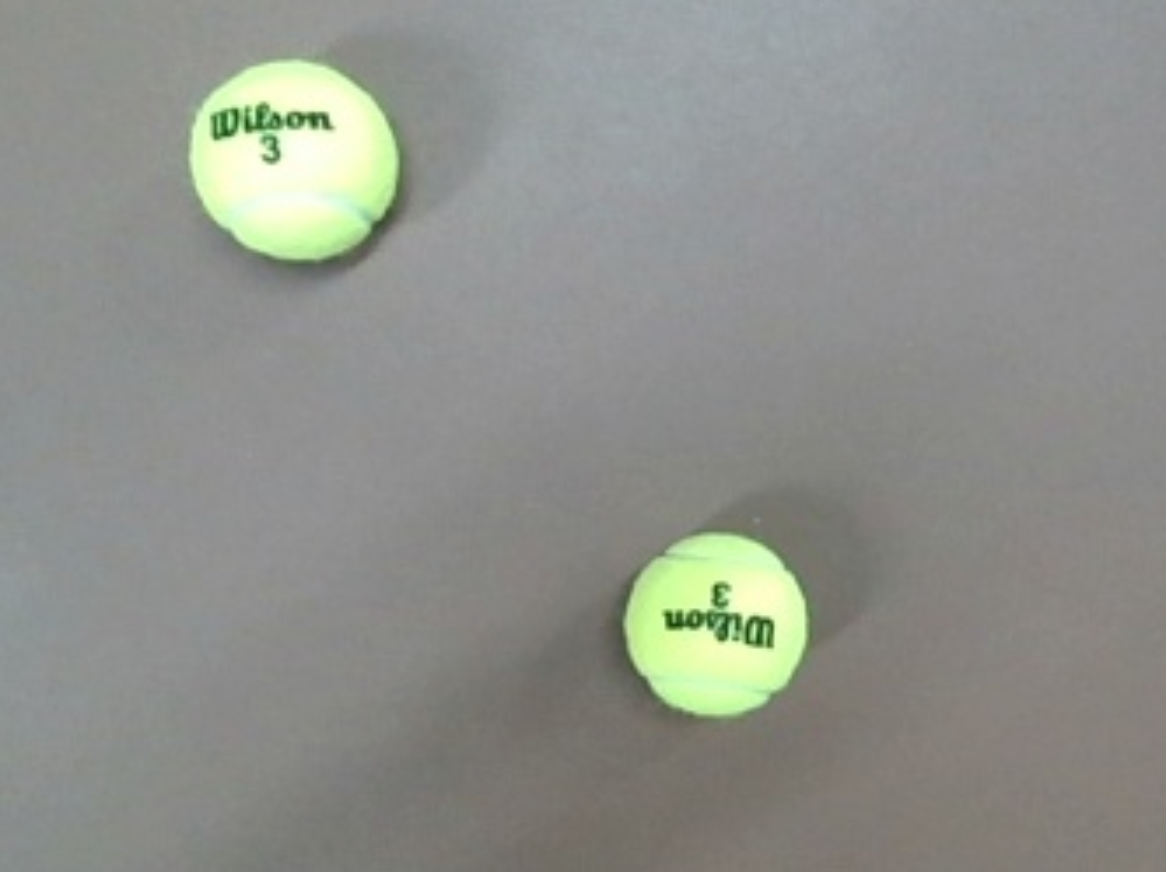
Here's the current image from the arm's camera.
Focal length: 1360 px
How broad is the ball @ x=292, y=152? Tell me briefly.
Maybe 6.6 centimeters.
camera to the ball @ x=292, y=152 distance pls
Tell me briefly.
I'd say 44.8 centimeters.
